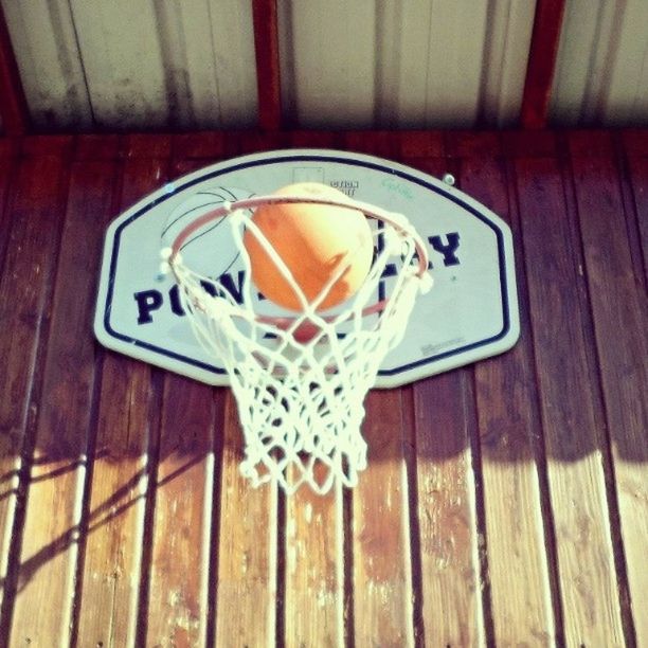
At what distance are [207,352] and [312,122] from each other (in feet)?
4.00

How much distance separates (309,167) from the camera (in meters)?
3.77

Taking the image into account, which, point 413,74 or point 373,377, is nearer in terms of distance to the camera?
point 373,377

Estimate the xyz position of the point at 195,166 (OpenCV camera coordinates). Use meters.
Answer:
(-0.48, -0.58, 3.86)

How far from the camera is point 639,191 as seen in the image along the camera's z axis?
378 centimetres

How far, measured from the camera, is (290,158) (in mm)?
3793

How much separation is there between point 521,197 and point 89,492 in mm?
1829

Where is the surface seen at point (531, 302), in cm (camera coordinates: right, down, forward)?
(71, -7, 354)

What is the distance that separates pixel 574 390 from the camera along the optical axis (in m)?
3.37

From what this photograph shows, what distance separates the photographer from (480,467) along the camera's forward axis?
3256 mm

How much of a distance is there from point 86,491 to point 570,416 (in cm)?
155

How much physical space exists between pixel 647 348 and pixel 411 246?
933 millimetres

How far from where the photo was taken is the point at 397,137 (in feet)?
12.9

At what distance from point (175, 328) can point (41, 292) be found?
1.72 ft

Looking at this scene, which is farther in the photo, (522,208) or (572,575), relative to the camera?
(522,208)

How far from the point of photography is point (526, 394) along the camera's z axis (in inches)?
133

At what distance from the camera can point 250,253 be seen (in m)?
2.87

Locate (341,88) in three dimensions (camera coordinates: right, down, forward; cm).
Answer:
(7, -89, 390)

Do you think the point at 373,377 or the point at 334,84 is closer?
the point at 373,377

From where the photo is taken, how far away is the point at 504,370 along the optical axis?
3412 mm

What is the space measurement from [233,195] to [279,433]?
109 cm
